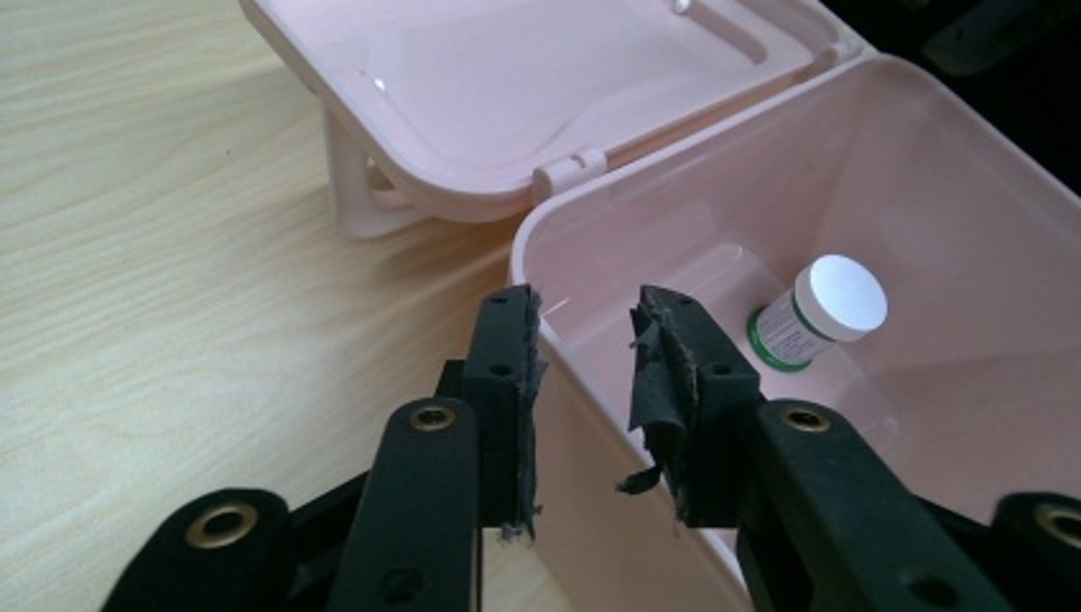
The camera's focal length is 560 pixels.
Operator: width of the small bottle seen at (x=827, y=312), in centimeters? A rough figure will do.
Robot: 4 cm
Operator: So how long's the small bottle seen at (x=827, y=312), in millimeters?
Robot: 66 mm
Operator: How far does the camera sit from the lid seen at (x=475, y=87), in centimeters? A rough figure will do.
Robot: 21 cm
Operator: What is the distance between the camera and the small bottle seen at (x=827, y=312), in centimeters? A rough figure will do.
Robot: 25 cm
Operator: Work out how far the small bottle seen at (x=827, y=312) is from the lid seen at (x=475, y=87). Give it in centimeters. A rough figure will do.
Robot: 18 cm
